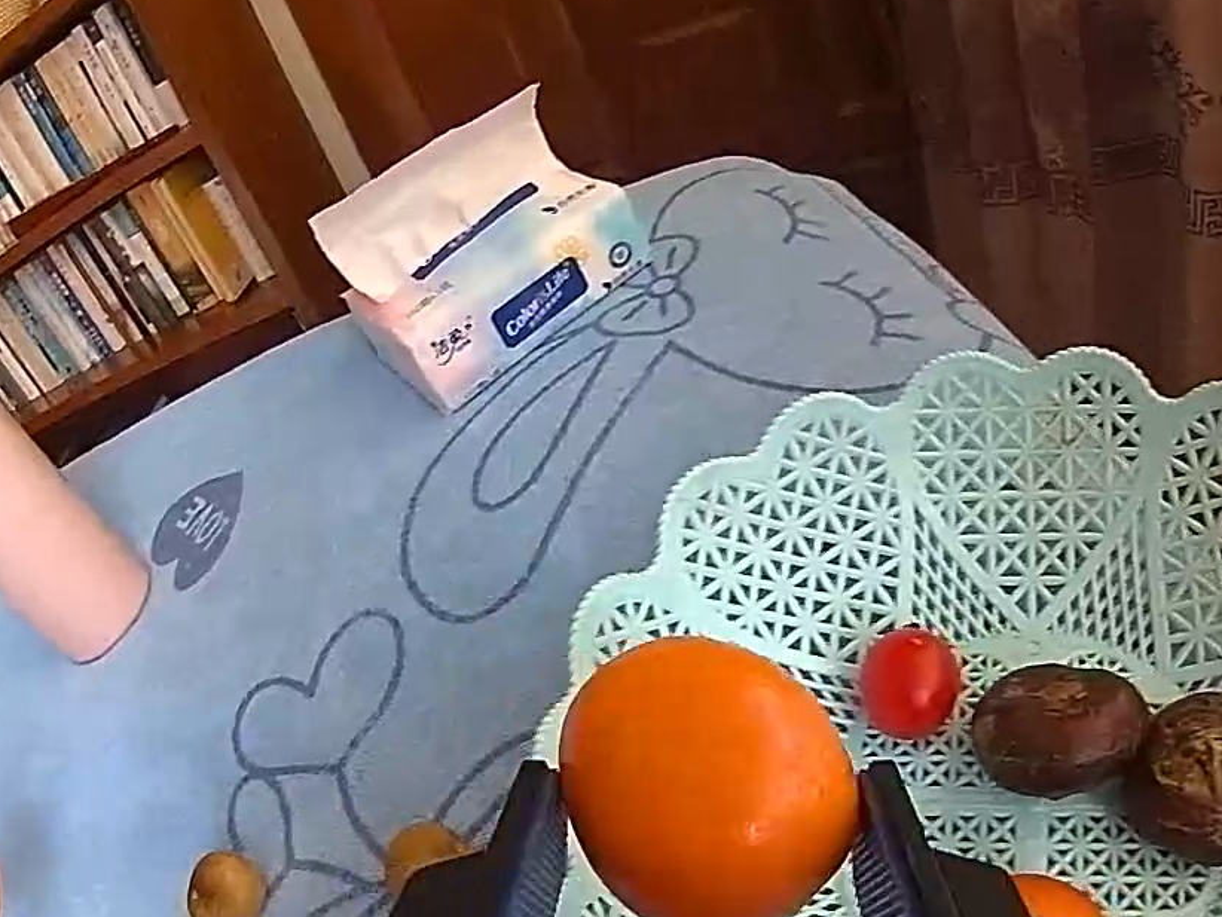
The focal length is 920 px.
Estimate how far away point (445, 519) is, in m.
0.34
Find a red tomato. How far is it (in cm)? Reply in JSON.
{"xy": [913, 668], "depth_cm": 22.0}
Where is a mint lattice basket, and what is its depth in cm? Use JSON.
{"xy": [1027, 514], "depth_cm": 24.7}
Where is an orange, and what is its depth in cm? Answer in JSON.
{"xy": [706, 776], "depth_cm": 10.7}
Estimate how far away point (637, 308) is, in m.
0.41
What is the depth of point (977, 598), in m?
0.25
